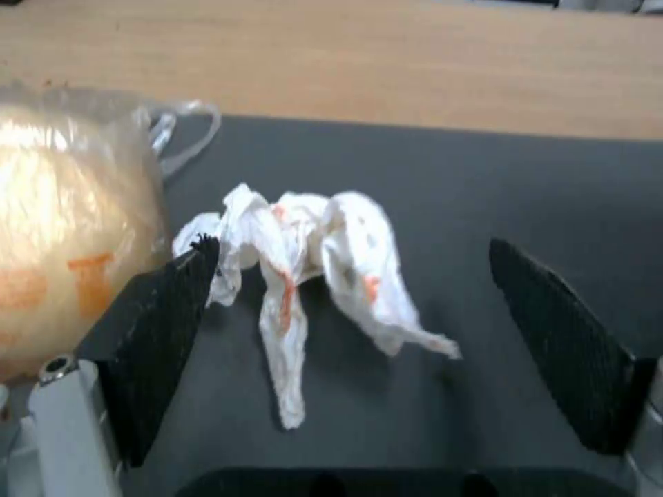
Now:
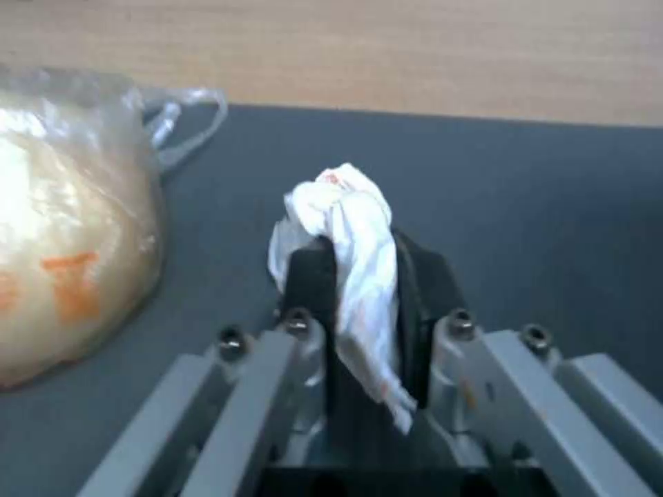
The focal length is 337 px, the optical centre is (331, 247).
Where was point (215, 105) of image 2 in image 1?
[209, 117]
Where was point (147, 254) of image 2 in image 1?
[157, 254]
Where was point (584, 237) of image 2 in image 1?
[541, 237]
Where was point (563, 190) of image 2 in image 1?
[525, 196]
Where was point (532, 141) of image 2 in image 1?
[499, 151]
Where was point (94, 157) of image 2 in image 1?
[110, 168]
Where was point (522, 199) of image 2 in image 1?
[489, 203]
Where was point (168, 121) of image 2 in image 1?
[165, 131]
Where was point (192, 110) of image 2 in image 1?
[186, 120]
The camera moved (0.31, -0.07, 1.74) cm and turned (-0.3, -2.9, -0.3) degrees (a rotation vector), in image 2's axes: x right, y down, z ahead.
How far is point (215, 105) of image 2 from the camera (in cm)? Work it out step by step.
Match in image 1: (209, 117)
Lens distortion: small, but non-square pixels can throw off triangulation
Estimated depth ~ 21.4 cm
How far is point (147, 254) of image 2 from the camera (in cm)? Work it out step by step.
Match in image 1: (157, 254)
Lens distortion: small
Corrected for the turn = (157, 254) rotated by (0.3, 2.9, 0.3) degrees = (178, 251)
Parallax in x = 178 - 147 = 31 px
Pixels from centre = 178 - 331 = -153 px
Depth = (focal length * move right - pixels from centre * move ahead) / parallax = (337 * 0.31 - (-153) * 1.74) / 31 = (104.47 - (-266.22)) / 31 = 370.69 / 31 = 12.0 cm
